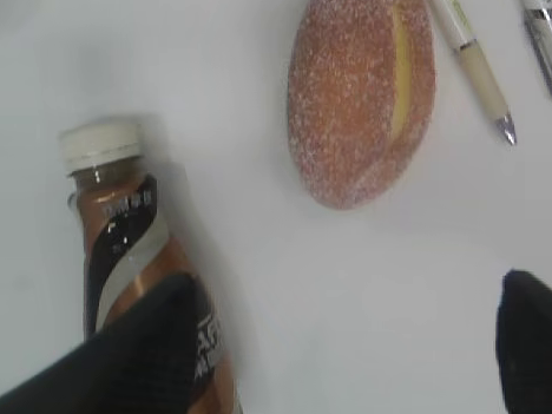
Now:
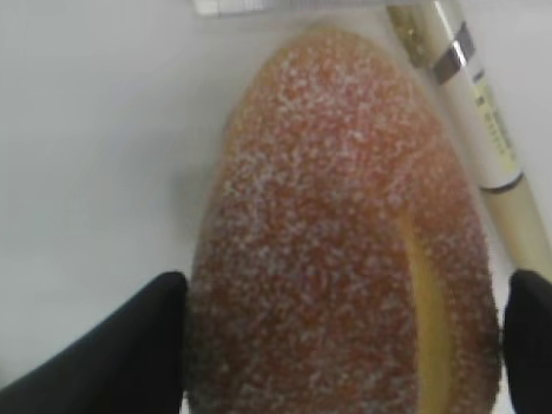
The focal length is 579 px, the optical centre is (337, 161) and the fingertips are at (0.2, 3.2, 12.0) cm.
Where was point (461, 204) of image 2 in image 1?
[420, 6]
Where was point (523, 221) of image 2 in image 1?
[478, 65]
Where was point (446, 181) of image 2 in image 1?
out of view
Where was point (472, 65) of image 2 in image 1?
out of view
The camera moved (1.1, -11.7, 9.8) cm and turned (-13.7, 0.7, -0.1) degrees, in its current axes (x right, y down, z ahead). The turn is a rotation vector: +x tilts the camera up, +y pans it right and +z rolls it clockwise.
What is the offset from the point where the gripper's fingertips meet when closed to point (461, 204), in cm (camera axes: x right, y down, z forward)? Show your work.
Same point in image 1: (420, 6)
Lens distortion: small
Corrected for the turn = (420, 6) rotated by (13.7, -0.7, 0.1) degrees = (421, -155)
Parallax in y = -155 − 204 = -359 px
Pixels from centre = -155 − 161 = -316 px
Depth = (focal length × move down − pixels from centre × move ahead) / parallax = (579 × (-11.7) − (-316) × 9.8) / (-359) = (-6774.3 − (-3096.8)) / (-359) = -3677.5 / (-359) = 10.2 cm
Right of the camera = (x − centre x) × depth / focal length = (461 − 337) × 10.2 / 579 = 2.2 cm
Down from the camera = (y − centre y) × depth / focal length = (204 − 161) × 10.2 / 579 = 0.8 cm
Offset = (right, down, depth) − fingertips = (2.2, 0.8, 10.2) − (0.2, 3.2, 12.0) = (2.0, -2.4, -1.8) cm
Would closing now pinch that exact spot? no
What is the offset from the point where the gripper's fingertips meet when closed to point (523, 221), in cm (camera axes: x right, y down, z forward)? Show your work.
Same point in image 1: (478, 65)
Lens distortion: small
Corrected for the turn = (478, 65) rotated by (13.7, -0.7, 0.1) degrees = (481, -85)
Parallax in y = -85 − 221 = -306 px
Pixels from centre = -85 − 161 = -246 px
Depth = (focal length × move down − pixels from centre × move ahead) / parallax = (579 × (-11.7) − (-246) × 9.8) / (-306) = (-6774.3 − (-2410.8)) / (-306) = -4363.5 / (-306) = 14.3 cm
Right of the camera = (x − centre x) × depth / focal length = (523 − 337) × 14.3 / 579 = 4.6 cm
Down from the camera = (y − centre y) × depth / focal length = (221 − 161) × 14.3 / 579 = 1.5 cm
Offset = (right, down, depth) − fingertips = (4.6, 1.5, 14.3) − (0.2, 3.2, 12.0) = (4.4, -1.7, 2.3) cm
Would closing now pinch that exact spot? no
